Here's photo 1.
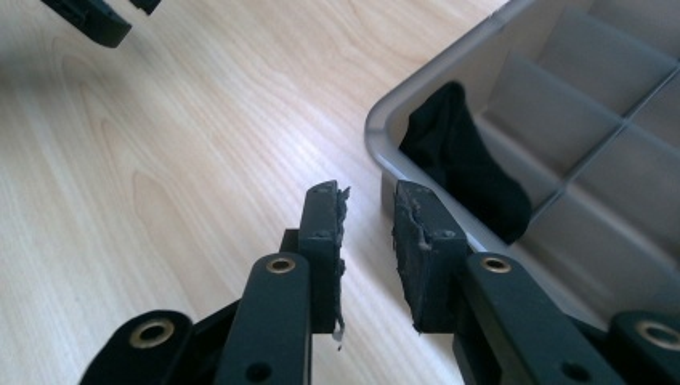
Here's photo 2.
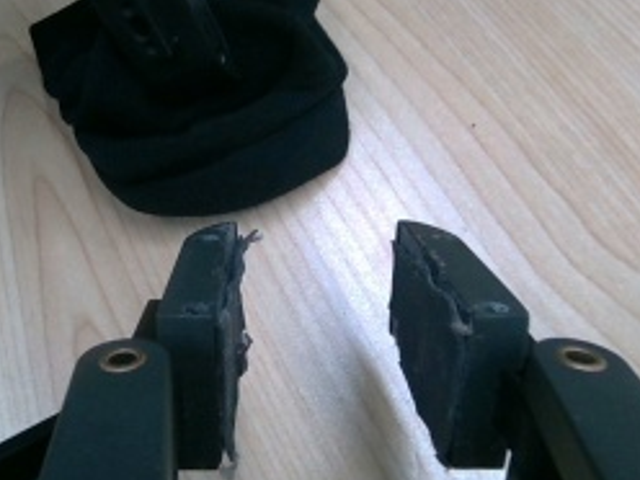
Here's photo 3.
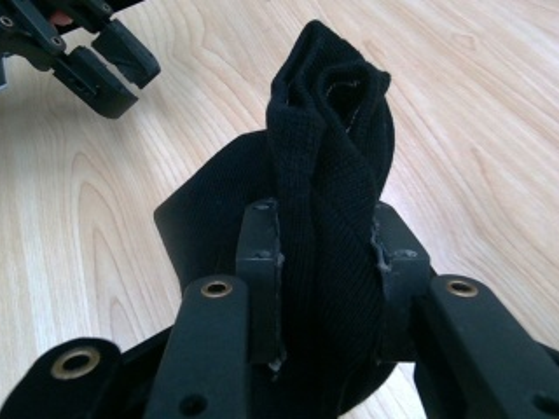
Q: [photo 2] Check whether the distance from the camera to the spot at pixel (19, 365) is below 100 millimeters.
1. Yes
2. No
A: 2. No
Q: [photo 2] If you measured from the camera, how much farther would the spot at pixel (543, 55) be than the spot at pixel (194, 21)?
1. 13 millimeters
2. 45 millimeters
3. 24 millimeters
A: 2. 45 millimeters
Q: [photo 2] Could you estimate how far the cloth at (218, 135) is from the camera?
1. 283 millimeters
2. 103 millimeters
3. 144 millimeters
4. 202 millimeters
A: 3. 144 millimeters
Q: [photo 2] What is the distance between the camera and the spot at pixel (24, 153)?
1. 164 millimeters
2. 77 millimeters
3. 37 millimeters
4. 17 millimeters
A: 1. 164 millimeters
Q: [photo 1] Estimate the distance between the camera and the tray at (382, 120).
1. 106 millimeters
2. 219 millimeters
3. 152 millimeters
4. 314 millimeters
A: 3. 152 millimeters
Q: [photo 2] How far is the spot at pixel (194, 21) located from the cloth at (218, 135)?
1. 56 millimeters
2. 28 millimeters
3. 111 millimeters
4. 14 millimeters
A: 2. 28 millimeters
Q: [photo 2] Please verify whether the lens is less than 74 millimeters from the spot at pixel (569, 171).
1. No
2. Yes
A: 1. No
